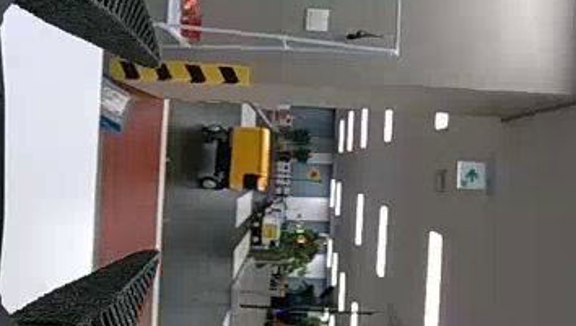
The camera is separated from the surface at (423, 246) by 4.4 m.
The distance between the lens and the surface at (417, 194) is 4.7 m.
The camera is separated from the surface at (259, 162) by 4.0 m.
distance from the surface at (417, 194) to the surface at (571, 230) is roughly 2.7 m
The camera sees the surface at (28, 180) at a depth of 0.4 m.
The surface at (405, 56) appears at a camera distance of 1.9 m.
